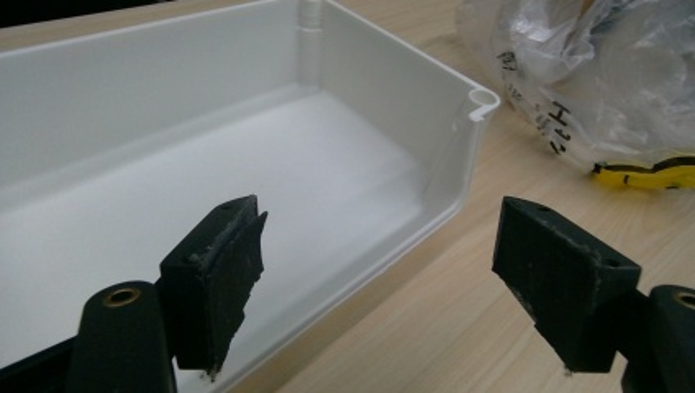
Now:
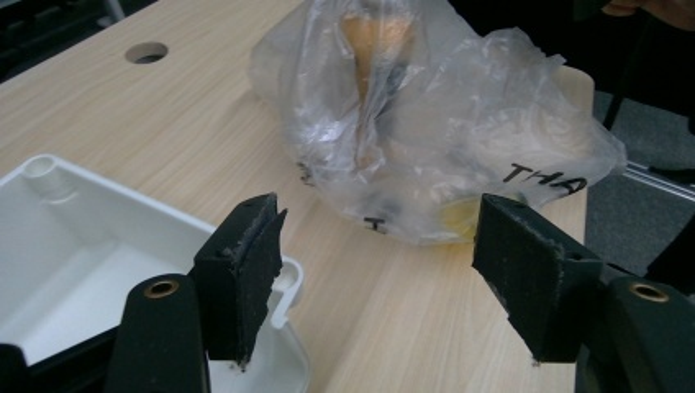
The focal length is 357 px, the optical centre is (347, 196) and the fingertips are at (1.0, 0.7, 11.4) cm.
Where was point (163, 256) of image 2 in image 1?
[358, 110]
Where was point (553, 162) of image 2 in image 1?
out of view
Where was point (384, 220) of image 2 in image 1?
[565, 130]
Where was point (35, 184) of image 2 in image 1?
[304, 7]
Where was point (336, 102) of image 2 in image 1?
[556, 10]
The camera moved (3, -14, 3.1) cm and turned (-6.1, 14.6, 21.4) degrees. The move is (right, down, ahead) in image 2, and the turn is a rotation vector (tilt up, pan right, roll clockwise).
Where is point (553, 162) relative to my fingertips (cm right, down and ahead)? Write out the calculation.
In image 1: out of view, so can't triangulate
Depth ≈ 30.1 cm
Right of the camera = (x - centre x) × depth / focal length = (553 - 347) × 30.1 / 357 = 17.4 cm
Down from the camera = (y - centre y) × depth / focal length = (162 - 196) × 30.1 / 357 = -2.9 cm
Offset = (right, down, depth) - fingertips = (17.4, -2.9, 30.1) - (1.0, 0.7, 11.4) = (16.4, -3.6, 18.7) cm
Between the fingers? no
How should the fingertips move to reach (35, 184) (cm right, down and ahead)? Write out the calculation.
In image 1: (304, 7)
Lens distortion: small
Without the rotation = (304, 7) rotated by (6.1, -14.6, -21.4) degrees = (115, -13)
Disparity in y = -13 - 184 = -197 px
Pixels from centre = -13 - 196 = -209 px
Depth = (focal length × move down - pixels from centre × move ahead) / disparity = (357 × (-14) - (-209) × 3.1) / (-197) = (-4998 - (-647.9)) / (-197) = -4350.1 / (-197) = 22.1 cm
Right of the camera ≈ -19.6 cm
Down from the camera ≈ -0.8 cm
Offset = (right, down, depth) - fingertips = (-19.6, -0.8, 22.1) - (1.0, 0.7, 11.4) = (-20.6, -1.5, 10.7) cm
Between the fingers? no
